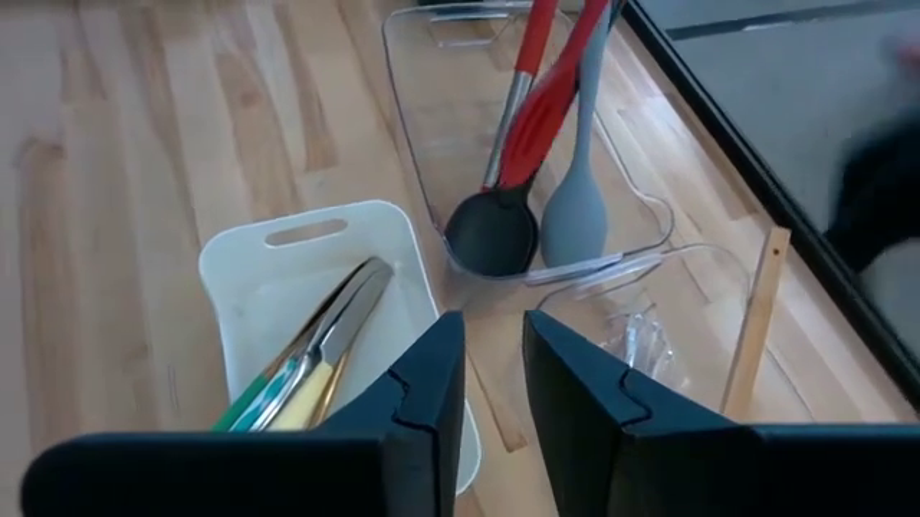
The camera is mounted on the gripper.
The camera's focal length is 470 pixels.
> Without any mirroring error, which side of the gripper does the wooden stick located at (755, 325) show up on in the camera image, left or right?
right
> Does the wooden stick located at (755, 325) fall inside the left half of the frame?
no
